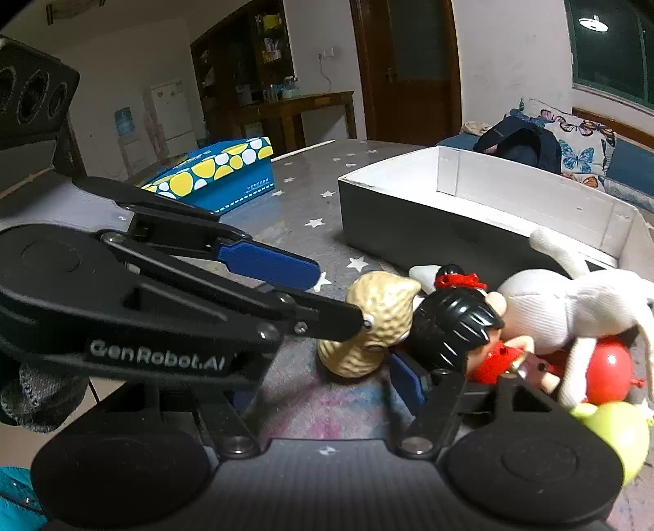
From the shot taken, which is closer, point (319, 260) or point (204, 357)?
point (204, 357)

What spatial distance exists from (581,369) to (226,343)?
160 millimetres

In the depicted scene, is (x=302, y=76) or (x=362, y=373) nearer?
(x=362, y=373)

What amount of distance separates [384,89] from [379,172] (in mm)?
2414

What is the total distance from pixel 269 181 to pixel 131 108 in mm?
4459

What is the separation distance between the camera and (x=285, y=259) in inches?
6.40

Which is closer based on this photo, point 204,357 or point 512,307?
point 204,357

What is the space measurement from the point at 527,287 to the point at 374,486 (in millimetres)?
143

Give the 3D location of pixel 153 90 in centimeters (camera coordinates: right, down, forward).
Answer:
(-241.0, -268.0, 306.2)

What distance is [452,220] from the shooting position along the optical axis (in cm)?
20.1

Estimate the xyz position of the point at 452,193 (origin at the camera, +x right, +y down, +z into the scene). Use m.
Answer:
(0.168, -0.121, 0.373)

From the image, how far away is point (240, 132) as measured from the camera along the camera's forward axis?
240.9 cm

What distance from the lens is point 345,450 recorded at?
0.184 ft

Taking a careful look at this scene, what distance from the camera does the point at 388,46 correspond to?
6.359ft

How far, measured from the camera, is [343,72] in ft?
7.07

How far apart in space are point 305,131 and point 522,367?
318.1 centimetres

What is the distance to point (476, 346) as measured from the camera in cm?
12.3

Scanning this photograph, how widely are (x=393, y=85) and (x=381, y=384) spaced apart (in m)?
2.67

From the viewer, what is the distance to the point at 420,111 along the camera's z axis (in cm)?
208.9

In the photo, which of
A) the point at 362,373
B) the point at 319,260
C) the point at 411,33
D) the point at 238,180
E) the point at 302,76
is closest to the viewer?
the point at 362,373

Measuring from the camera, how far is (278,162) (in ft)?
2.09

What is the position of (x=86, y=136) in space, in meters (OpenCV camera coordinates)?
(-3.356, -2.048, 2.840)

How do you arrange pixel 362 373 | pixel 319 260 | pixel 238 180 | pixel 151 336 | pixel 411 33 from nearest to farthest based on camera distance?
pixel 151 336
pixel 362 373
pixel 319 260
pixel 238 180
pixel 411 33
